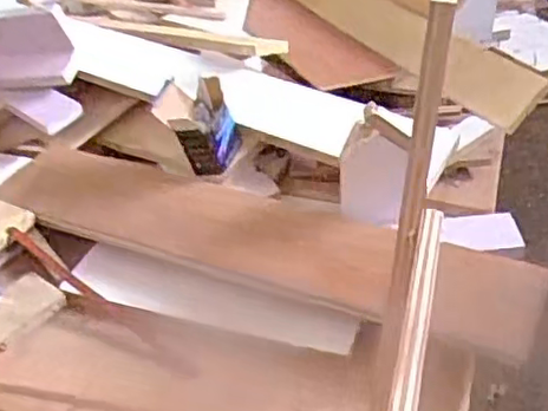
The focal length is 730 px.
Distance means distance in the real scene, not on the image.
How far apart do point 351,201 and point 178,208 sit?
0.20 meters

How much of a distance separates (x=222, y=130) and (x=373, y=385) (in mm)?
370

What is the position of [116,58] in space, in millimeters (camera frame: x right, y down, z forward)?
(-225, -210, 1052)

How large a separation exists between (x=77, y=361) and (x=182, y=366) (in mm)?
105

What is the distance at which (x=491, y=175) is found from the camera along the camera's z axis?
3.183ft

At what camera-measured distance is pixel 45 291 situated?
2.647 feet

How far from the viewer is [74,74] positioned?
3.273ft

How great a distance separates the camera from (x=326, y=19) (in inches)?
43.32

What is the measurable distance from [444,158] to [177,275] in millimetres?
390

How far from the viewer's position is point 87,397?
27.33 inches

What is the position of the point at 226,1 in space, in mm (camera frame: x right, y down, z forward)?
(-82, -348, 1255)

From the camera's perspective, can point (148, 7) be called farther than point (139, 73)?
Yes

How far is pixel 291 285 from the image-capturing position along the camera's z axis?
77.2 centimetres

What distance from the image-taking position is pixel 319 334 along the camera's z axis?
74.8 centimetres

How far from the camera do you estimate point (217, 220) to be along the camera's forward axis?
2.727ft

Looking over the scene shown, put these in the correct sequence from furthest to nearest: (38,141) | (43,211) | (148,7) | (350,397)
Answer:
(148,7) → (38,141) → (43,211) → (350,397)

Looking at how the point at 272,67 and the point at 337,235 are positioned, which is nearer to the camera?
the point at 337,235

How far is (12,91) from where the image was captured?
100.0 centimetres

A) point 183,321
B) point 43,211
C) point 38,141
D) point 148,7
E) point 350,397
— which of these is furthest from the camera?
point 148,7

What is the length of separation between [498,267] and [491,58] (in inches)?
12.44

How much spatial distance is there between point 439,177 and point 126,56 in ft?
1.55

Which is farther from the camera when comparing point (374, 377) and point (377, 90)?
point (377, 90)

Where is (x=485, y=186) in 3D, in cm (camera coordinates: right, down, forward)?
(28.2, -2.6, 97.3)
